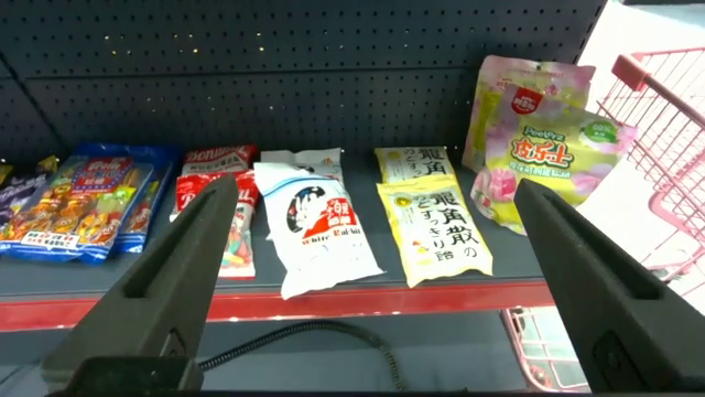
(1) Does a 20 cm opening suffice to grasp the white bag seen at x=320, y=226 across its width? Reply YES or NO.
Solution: YES
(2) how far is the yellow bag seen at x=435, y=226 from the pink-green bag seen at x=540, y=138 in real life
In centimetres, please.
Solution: 18 cm
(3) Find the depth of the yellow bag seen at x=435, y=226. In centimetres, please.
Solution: 51 cm
